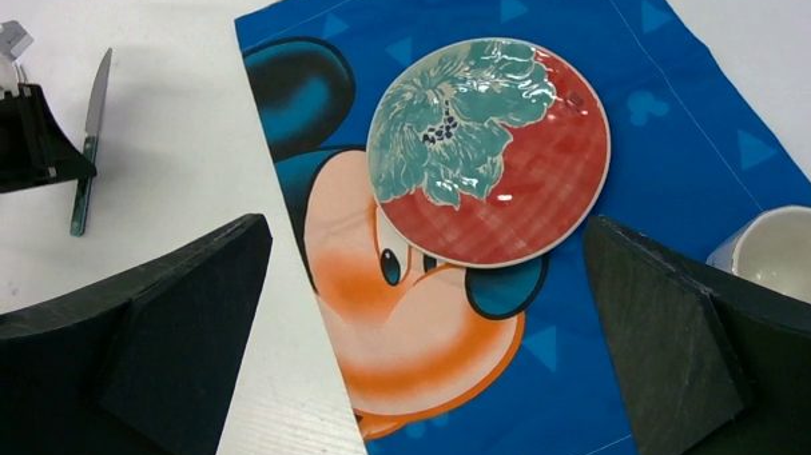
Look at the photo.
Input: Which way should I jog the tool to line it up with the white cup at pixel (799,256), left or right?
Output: The answer is right.
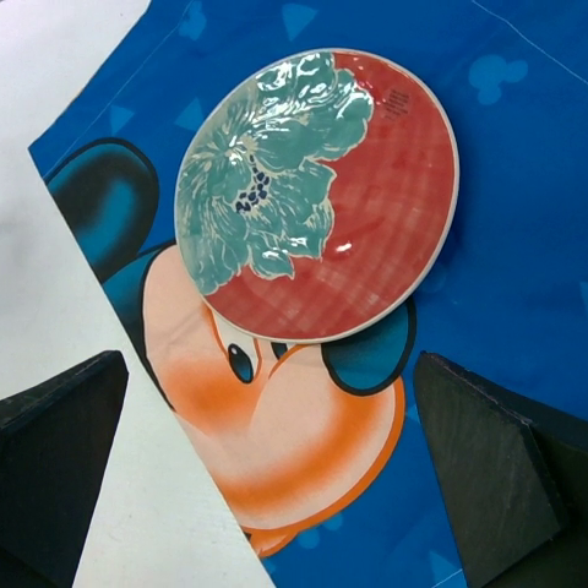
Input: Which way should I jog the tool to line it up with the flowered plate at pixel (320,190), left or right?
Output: The answer is right.
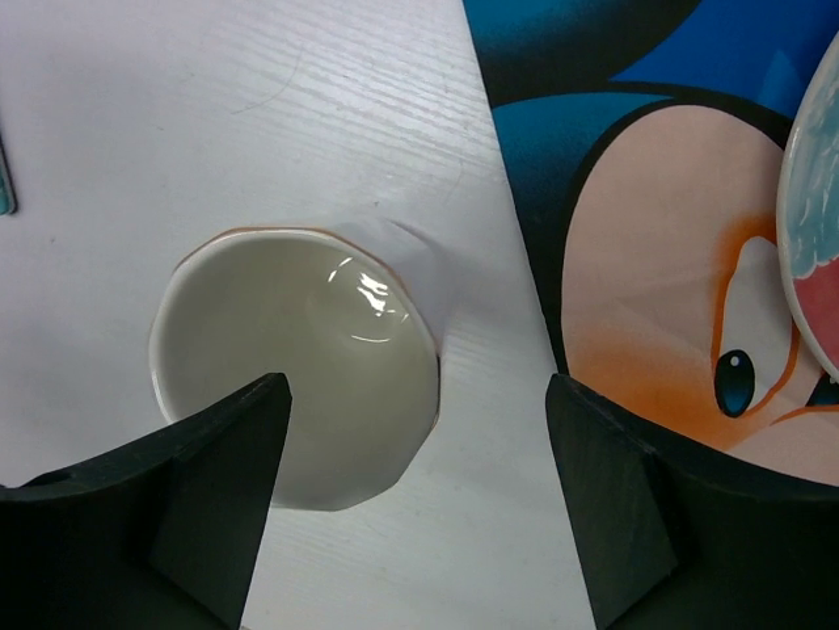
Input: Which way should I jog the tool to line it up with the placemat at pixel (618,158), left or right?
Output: The answer is right.
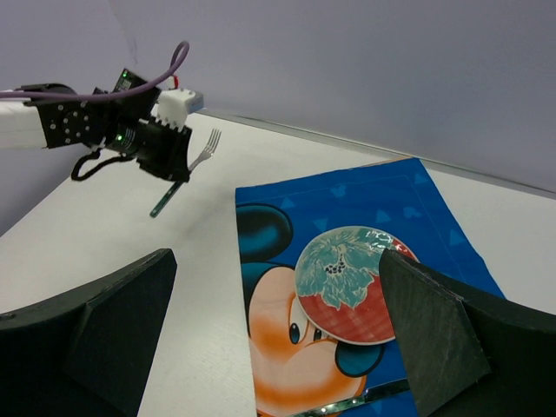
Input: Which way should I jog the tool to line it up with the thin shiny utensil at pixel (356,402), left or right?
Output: The answer is right.
